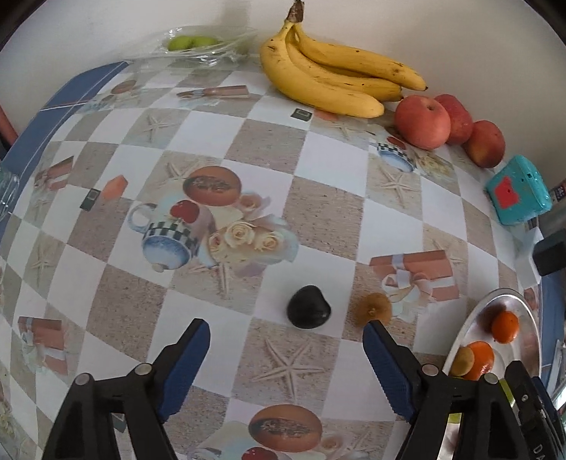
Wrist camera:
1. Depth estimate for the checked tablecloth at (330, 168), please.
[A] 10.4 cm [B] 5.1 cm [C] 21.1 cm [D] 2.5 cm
C
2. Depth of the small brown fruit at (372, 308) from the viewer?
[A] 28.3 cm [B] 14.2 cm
B
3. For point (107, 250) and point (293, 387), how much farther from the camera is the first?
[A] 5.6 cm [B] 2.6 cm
B
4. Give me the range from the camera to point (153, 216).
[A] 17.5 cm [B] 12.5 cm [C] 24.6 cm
A
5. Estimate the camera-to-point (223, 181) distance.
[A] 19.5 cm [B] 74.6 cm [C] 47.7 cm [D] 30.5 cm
A
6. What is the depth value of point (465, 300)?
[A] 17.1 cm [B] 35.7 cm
A
